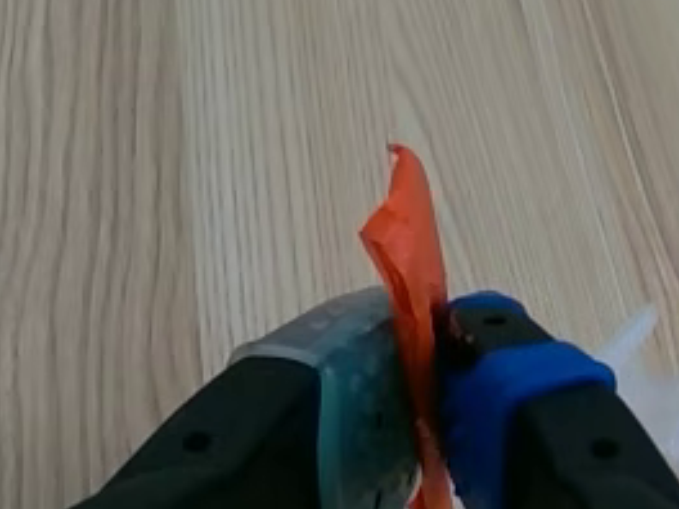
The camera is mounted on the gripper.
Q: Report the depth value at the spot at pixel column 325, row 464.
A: 4.1 inches.
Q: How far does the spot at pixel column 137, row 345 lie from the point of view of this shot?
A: Depth: 11.2 inches.
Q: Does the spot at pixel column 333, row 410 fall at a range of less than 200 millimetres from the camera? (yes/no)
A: Yes.
